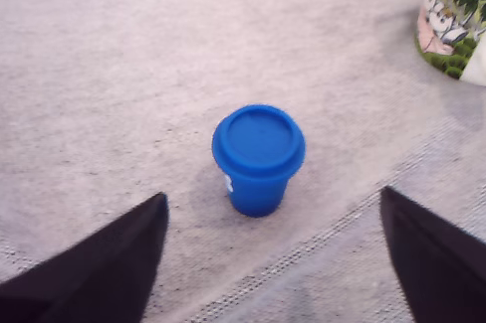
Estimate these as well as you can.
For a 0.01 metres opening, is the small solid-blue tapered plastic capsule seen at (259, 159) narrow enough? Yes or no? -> no
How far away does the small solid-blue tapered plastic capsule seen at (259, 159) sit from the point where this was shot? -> Looking through the camera, the small solid-blue tapered plastic capsule seen at (259, 159) is about 165 millimetres away.
